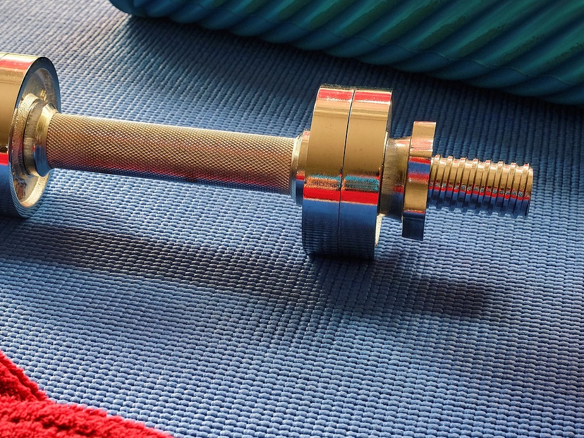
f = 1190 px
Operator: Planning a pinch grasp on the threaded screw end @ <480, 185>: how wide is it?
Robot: 1.0 inches
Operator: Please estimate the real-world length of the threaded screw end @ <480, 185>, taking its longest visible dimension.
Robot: 2.0 inches
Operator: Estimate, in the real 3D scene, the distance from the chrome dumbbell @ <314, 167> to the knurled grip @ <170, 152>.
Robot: 3.0 inches
